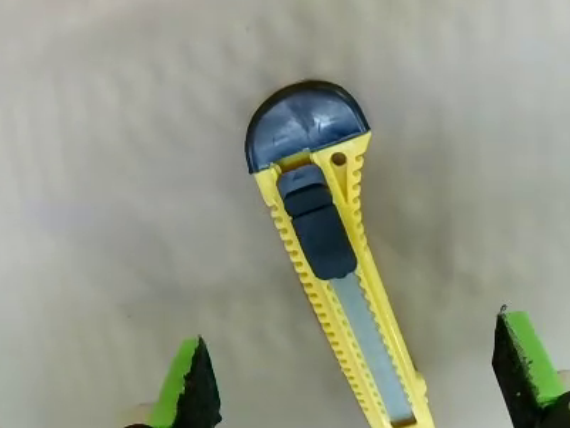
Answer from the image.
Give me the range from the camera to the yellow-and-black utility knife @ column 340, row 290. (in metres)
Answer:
0.161
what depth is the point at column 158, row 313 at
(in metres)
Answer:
0.183
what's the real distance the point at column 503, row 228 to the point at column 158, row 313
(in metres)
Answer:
0.125
